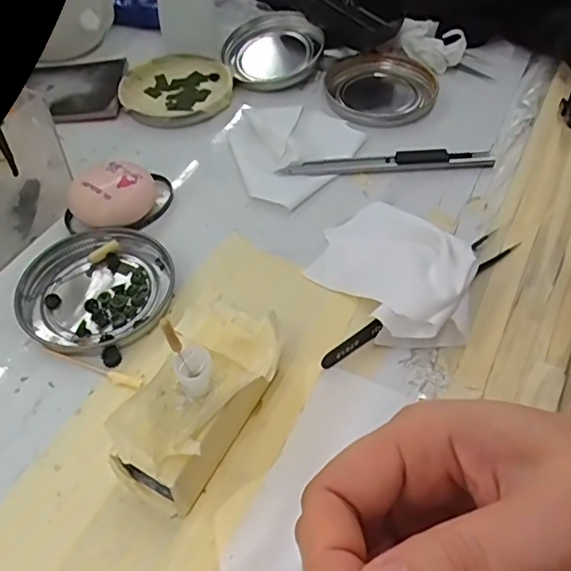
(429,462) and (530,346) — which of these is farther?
(530,346)

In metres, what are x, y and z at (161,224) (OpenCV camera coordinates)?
(-0.071, -0.035, 0.325)

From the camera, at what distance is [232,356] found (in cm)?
23.6

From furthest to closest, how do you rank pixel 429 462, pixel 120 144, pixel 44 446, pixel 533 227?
pixel 120 144
pixel 533 227
pixel 44 446
pixel 429 462

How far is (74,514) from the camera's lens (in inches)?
9.04

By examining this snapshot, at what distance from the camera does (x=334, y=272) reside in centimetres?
30.1

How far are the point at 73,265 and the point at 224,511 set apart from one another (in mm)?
161

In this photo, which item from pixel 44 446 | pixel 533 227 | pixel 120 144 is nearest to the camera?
pixel 44 446

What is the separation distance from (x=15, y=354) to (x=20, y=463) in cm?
5.8

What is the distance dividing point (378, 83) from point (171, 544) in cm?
34.5

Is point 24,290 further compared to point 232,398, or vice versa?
point 24,290

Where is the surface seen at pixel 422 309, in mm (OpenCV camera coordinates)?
(64, 11, 266)

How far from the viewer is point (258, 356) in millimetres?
235

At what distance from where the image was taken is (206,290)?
0.984 ft

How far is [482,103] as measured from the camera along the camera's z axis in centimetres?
39.2

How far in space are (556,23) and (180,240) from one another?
1.066ft

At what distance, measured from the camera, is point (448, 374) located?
265 millimetres

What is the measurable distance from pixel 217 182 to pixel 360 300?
124mm

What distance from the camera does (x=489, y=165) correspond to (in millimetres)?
354

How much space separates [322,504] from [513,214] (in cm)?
22.0

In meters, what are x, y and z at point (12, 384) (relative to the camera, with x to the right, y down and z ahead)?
(-0.129, 0.047, 0.269)

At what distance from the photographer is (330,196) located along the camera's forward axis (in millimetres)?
345

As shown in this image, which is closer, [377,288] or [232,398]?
[232,398]
